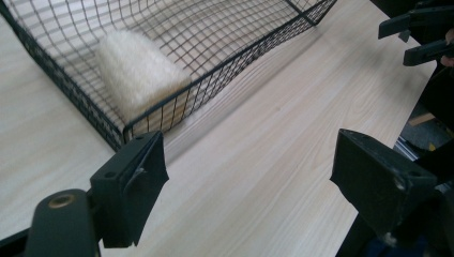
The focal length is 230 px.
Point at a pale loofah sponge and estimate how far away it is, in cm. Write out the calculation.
Position in the image: (142, 77)
Endpoints: (106, 85), (160, 52)
Apparent span = √((160 - 106)² + (85 - 52)²) = 63 px
Actual span ≈ 5.3 cm
Distance = focal length × actual span / apparent span = 230 × 5.3 / 63 = 19.3 cm
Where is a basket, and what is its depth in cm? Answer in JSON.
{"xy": [213, 34], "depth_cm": 31.0}
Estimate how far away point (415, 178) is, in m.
0.062
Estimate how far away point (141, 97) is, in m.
0.174
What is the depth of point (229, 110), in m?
0.268
